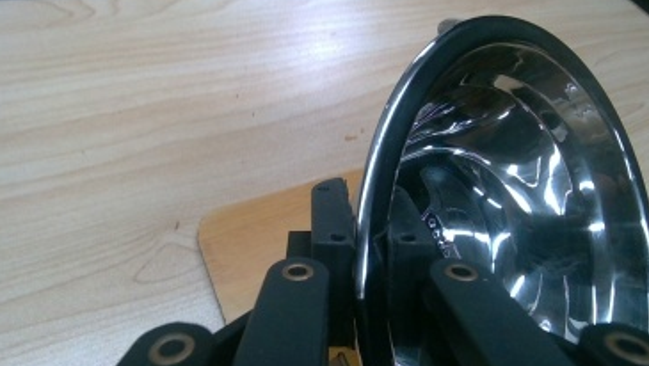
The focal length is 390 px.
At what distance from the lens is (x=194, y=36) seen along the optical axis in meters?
0.235

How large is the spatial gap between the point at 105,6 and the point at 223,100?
101mm

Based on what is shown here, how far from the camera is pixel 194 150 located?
191 millimetres

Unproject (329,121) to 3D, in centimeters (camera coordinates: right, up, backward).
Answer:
(0.3, 3.5, -22.2)

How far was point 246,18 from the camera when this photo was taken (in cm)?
25.5

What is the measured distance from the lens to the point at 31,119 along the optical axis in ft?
0.588

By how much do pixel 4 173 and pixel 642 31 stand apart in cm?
51.4

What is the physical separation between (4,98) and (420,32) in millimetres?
261

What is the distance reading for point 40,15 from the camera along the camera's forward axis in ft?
0.707

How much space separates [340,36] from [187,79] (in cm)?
11.0

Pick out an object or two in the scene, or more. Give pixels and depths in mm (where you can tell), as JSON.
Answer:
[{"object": "coaster", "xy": [271, 235], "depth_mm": 173}, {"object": "bowl", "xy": [525, 198]}]

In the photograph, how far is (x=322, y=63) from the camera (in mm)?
247

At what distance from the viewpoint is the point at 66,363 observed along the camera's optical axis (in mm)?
132

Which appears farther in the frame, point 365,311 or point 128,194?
point 128,194

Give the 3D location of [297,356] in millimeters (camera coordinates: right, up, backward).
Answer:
(-4, -23, -51)

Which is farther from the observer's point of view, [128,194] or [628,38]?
[628,38]

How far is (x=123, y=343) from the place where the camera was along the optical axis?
0.139 metres

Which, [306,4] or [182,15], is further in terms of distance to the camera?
[306,4]
